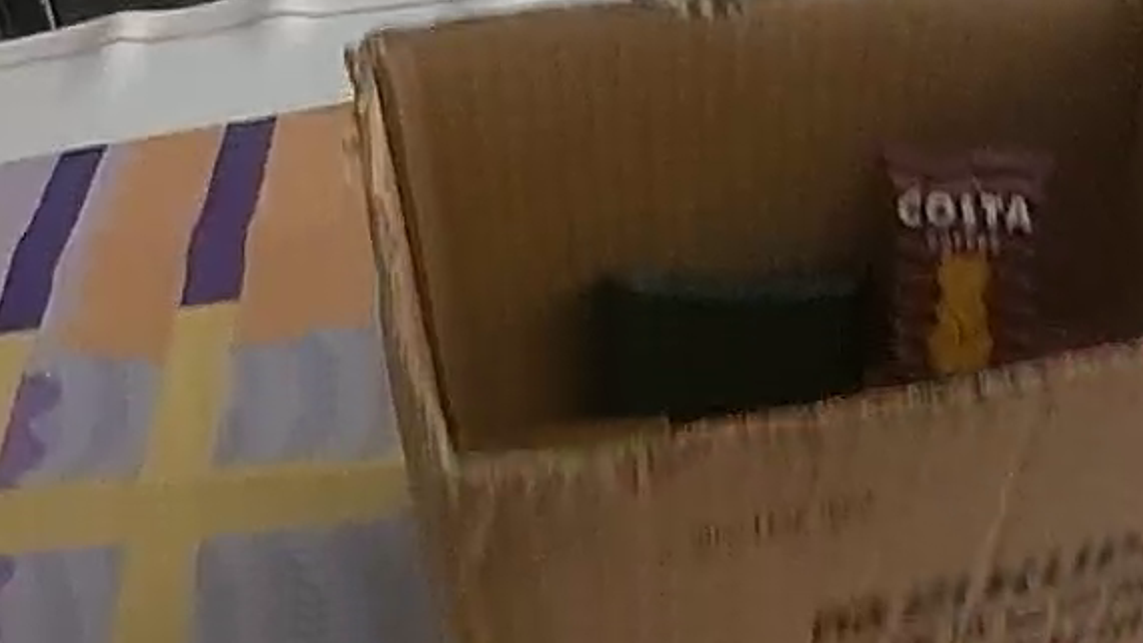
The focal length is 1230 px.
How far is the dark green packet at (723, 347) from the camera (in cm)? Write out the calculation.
Real size ≈ 8.6 cm
Edges: (580, 350), (868, 345)
Size in pixels = sqrt((868 - 580)^2 + (350 - 345)^2) = 288 px
Depth = focal length * real size / size in pixels = 1230 * 8.6 / 288 = 36.7 cm
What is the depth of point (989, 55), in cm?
32.4
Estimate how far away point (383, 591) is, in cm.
35.0
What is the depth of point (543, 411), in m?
0.373
